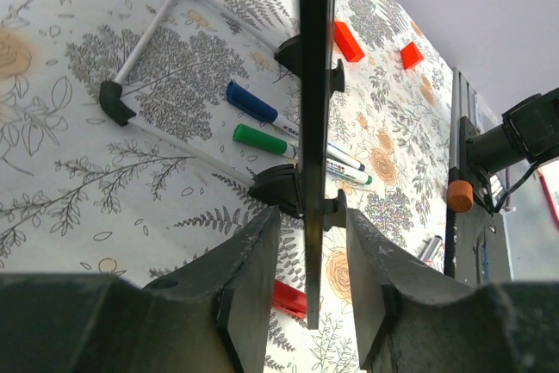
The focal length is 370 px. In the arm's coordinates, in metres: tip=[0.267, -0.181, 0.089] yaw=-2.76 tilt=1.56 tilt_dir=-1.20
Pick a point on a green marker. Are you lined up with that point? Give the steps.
Green marker: at (249, 136)
Spot straight below the gripper: (213, 278)
Gap right in the image ≈ 0.003 m
Gap up in the image ≈ 0.099 m
Image right, in the arm's axes = (cos(yaw), sin(yaw)) = (cos(-2.76), sin(-2.76)) = (-0.928, -0.372)
Image up, in the arm's axes = (-sin(yaw), cos(yaw)) = (0.372, -0.928)
Move = gap right * image right + gap up * image up = 0.003 * (-0.928, -0.372) + 0.099 * (0.372, -0.928) = (0.034, -0.093) m
New position = tip + move = (0.267, -0.181) + (0.034, -0.093) = (0.301, -0.274) m
Distance to move = sqrt(0.034^2 + (-0.093)^2) = 0.099 m
Lined up (within 0.02 m)? 0.099 >= 0.02, so no
